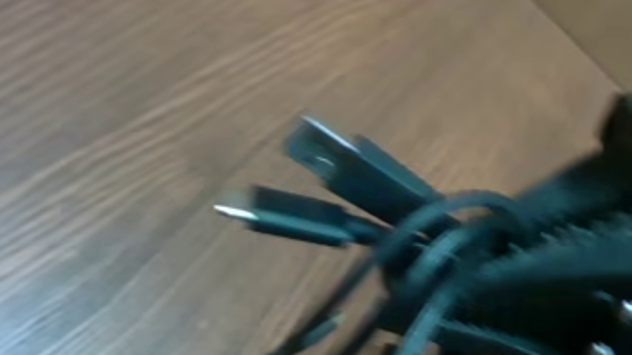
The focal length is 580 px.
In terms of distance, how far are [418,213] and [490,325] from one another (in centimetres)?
4.2

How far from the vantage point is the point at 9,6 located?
45.2cm

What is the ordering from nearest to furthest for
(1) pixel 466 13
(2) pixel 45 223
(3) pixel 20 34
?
(2) pixel 45 223 < (3) pixel 20 34 < (1) pixel 466 13

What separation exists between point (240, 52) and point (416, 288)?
40.3 cm

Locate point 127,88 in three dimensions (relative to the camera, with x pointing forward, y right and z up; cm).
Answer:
(45.4, -13.4, 6.4)

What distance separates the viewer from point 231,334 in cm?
38.8

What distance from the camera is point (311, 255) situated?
17.30 inches

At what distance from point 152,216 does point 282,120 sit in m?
0.138

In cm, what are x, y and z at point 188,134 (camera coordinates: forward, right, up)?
(45.2, -9.2, 3.1)

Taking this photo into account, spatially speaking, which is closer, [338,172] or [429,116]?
[338,172]

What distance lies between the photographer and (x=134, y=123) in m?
0.441

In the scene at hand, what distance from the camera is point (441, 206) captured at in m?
0.134

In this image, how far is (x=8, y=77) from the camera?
42.4 centimetres

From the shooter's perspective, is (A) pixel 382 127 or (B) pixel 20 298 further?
(A) pixel 382 127

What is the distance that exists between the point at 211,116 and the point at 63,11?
0.418ft

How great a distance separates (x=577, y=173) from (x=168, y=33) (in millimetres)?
406

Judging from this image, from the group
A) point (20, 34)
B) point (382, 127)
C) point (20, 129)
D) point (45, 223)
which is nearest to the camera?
point (45, 223)

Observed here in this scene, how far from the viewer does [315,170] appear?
5.24 inches

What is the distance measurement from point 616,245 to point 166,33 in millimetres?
429

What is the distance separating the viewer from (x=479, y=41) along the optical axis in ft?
2.160

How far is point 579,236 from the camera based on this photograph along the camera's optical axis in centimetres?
13.7

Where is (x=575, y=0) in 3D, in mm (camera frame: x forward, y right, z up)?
(719, 332, 227)

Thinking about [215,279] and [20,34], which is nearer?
[215,279]
